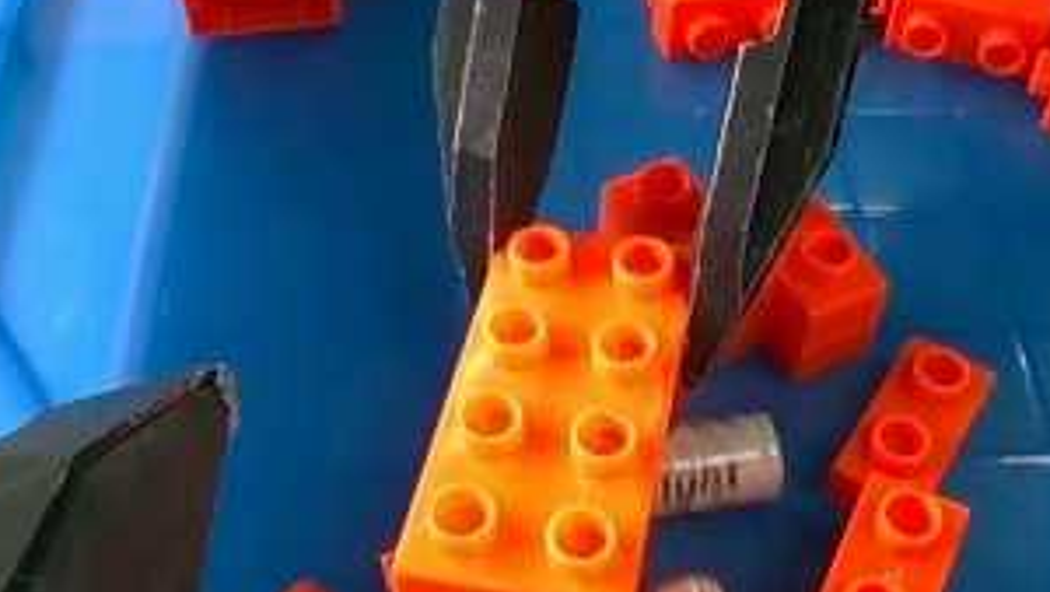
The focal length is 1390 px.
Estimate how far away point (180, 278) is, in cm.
24.2
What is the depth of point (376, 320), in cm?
23.6
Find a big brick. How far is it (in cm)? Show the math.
Pixel: (547, 467)
Edge pixels: (445, 408), (662, 449)
Apparent size = sqrt((662 - 445)^2 + (449 - 408)^2) = 221 px
Actual size ≈ 2.9 cm
Distance from the camera = focal length * actual size / apparent size = 1390 * 2.9 / 221 = 18.2 cm
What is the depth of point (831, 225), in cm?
22.7
